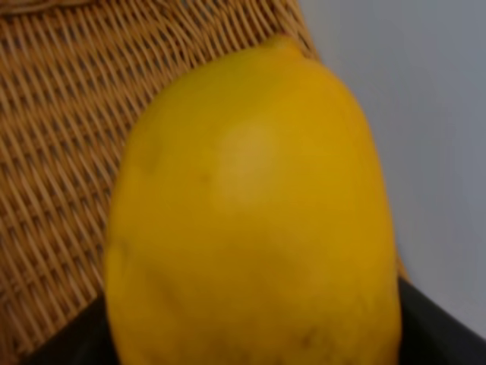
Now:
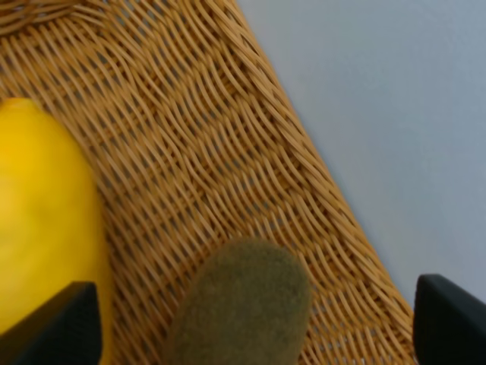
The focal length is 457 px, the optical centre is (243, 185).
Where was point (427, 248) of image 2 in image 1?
[431, 240]
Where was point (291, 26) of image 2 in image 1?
[332, 19]
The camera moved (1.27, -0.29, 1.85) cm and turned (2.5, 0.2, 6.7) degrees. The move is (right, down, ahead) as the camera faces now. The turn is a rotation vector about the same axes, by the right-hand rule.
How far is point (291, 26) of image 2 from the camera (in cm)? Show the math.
Match in image 1: (332, 19)
Lens distortion: small
Without the rotation = (332, 19) rotated by (-2.5, -0.2, -6.7) degrees = (311, 32)
Shift in x = 311 - 291 = 20 px
Pixels from centre = 311 - 243 = 68 px
Depth = (focal length × move right - pixels from centre × move ahead) / shift = (457 × 1.27 - 68 × 1.85) / 20 = (580.39 - 125.8) / 20 = 454.59 / 20 = 22.7 cm
